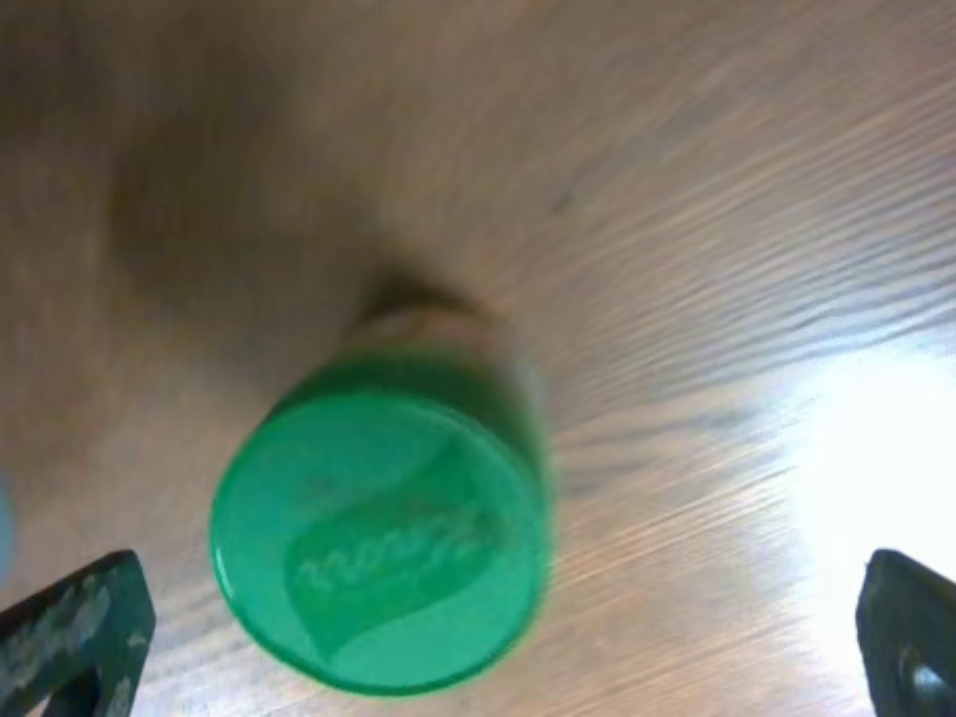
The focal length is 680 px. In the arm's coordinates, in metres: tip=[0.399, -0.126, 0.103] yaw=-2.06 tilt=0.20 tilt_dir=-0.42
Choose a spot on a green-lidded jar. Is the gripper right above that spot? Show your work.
Green-lidded jar: pixel (382, 527)
Spot straight below the gripper: (512, 494)
Offset right in the picture ≈ -0.024 m
Offset up in the picture ≈ -0.007 m
Picture right, in the arm's axes = (cos(yaw), sin(yaw)) = (cos(-2.06), sin(-2.06)) = (-0.470, -0.883)
Picture up, in the arm's axes = (-sin(yaw), cos(yaw)) = (0.883, -0.470)
Move = offset right * picture right + offset up * picture up = -0.024 * (-0.470, -0.883) + (-0.007) * (0.883, -0.470) = (0.005, 0.024) m
Goal = tip + move = (0.399, -0.126) + (0.005, 0.024) = (0.404, -0.102) m
Distance to move = sqrt(0.005^2 + 0.024^2) = 0.025 m
Lined up (within 0.02 m)? 0.025 >= 0.02, so no
